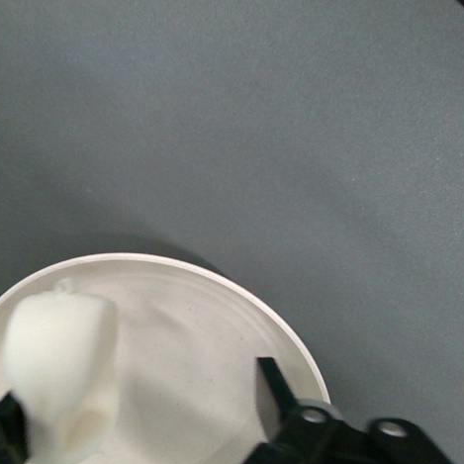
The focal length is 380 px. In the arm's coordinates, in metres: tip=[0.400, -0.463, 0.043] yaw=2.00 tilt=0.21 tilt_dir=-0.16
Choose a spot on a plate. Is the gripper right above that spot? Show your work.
Plate: pixel (195, 331)
Where the gripper would land: (171, 333)
Offset right in the picture ≈ 0.013 m
Offset up in the picture ≈ 0.002 m
Picture right, in the arm's axes = (cos(yaw), sin(yaw)) = (cos(2.00), sin(2.00)) = (-0.416, 0.909)
Picture up, in the arm's axes = (-sin(yaw), cos(yaw)) = (-0.909, -0.416)
Move = offset right × picture right + offset up × picture up = 0.013 × (-0.416, 0.909) + 0.002 × (-0.909, -0.416) = (-0.007, 0.011) m
Target = tip + move = (0.400, -0.463) + (-0.007, 0.011) = (0.393, -0.452) m
Distance to move = √((-0.007)² + 0.011²) = 0.013 m
Lined up (within 0.02 m)? 0.013 < 0.02, so yes
